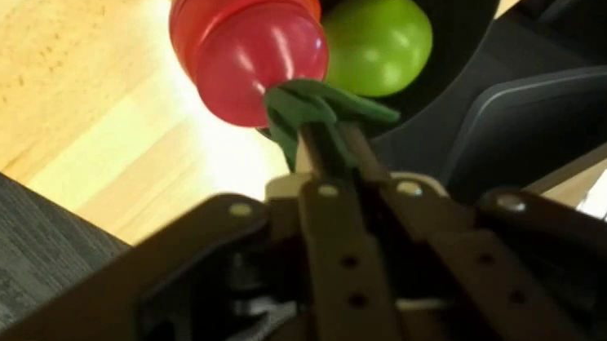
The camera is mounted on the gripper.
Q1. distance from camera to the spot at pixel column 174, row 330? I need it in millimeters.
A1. approximately 102 millimeters

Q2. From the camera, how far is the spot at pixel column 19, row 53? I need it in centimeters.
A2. approximately 31.3 centimeters

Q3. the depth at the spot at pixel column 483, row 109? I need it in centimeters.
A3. approximately 130.1 centimeters

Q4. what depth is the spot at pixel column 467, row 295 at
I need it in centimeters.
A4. approximately 9.2 centimeters

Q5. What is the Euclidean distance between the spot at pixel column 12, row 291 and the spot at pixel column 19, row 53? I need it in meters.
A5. approximately 1.517 meters

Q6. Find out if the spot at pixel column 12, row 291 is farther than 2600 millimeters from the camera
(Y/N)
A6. N

